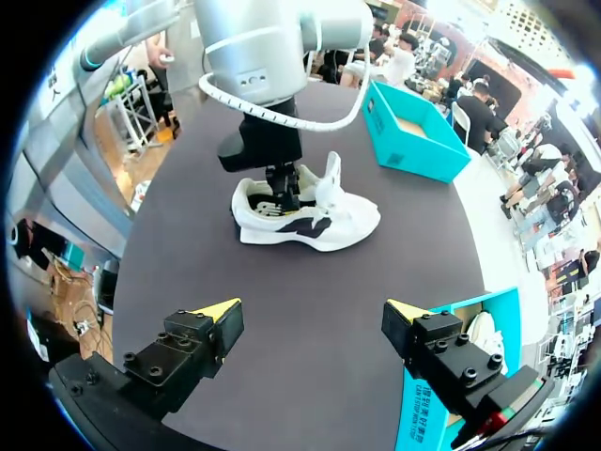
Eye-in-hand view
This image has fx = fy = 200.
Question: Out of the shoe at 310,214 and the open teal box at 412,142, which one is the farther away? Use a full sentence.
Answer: Between the shoe at 310,214 and the open teal box at 412,142, the more distant from the lens is the open teal box.

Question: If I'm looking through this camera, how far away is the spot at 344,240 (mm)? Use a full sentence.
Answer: The spot at 344,240 has a depth from the camera of 372 millimeters.

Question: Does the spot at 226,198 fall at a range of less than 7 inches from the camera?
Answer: No

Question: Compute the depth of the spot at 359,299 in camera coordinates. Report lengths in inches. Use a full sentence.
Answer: Looking through the camera, the spot at 359,299 is about 14.1 inches away.

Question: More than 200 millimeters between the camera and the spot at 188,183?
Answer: Yes

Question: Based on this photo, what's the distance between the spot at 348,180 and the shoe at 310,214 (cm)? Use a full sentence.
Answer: From the spot at 348,180 to the shoe at 310,214 it is 21.6 centimeters.

